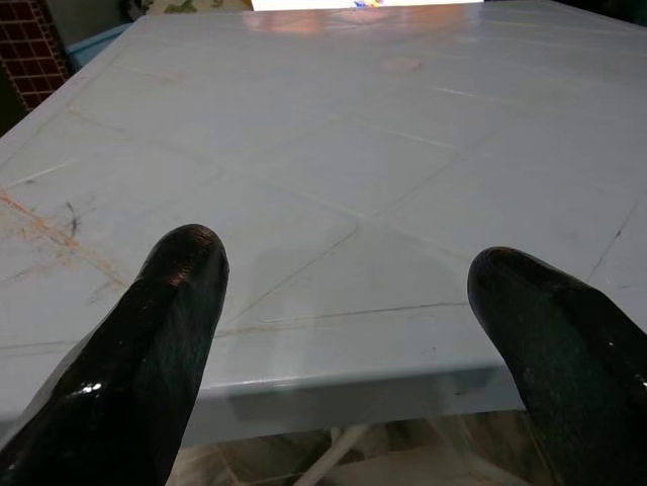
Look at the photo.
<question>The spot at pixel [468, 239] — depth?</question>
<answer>23.0 cm.</answer>
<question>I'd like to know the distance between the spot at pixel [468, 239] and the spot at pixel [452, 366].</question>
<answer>8.4 cm.</answer>
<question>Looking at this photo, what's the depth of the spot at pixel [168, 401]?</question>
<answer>6.8 cm.</answer>
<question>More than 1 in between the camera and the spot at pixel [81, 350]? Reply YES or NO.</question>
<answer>YES.</answer>
